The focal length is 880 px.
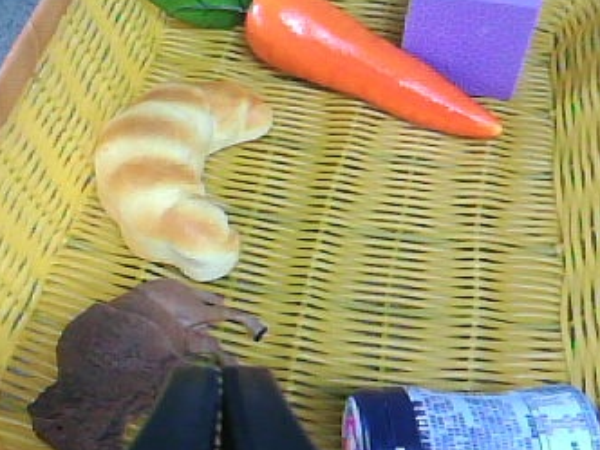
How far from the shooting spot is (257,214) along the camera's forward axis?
402 mm

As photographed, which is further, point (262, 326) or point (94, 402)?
point (262, 326)

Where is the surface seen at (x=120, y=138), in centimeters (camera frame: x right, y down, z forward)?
(-7.8, -3.8, 38.1)

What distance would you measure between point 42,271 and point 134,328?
0.196 feet

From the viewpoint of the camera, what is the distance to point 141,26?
45.3 centimetres

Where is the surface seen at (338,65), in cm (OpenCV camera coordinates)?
(1.9, -8.0, 44.5)

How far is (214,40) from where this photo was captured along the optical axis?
1.569 ft

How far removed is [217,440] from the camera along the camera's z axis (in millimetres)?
96

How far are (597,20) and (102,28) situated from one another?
0.827 ft

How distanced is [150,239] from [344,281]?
85mm

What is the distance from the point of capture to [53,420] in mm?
305

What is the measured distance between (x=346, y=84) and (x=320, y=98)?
1.5 cm

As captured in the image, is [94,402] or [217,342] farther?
[217,342]

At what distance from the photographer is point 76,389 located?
310mm

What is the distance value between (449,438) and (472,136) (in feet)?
0.627

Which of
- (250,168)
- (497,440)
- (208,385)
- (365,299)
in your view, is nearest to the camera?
(208,385)

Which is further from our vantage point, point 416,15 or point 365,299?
point 416,15

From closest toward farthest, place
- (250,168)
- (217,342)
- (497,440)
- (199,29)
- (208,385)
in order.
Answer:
(208,385) < (497,440) < (217,342) < (250,168) < (199,29)

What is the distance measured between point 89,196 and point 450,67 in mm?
195

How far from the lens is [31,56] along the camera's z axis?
14.26 inches

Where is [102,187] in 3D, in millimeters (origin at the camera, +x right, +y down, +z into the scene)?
(-86, -16, 378)

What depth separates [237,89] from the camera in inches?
16.67

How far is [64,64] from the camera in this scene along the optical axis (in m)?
0.383
